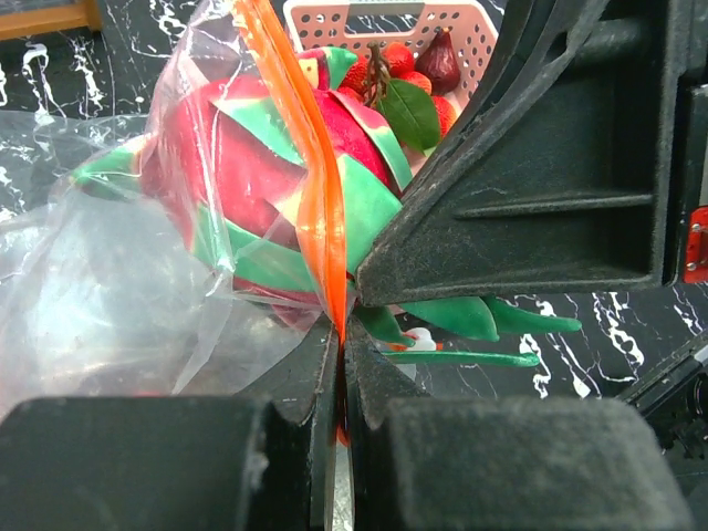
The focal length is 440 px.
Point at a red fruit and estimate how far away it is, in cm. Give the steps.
Location: (399, 58)
Edges: (390, 43), (405, 73)
Apparent size = sqrt((405 - 390)^2 + (73 - 43)^2) = 34 px
Physical size ≈ 3.2 cm
Distance from the camera = focal length * physical size / apparent size = 440 * 3.2 / 34 = 41.4 cm
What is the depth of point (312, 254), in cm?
12.7
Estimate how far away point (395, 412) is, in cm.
3.3
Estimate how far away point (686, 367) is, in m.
0.431
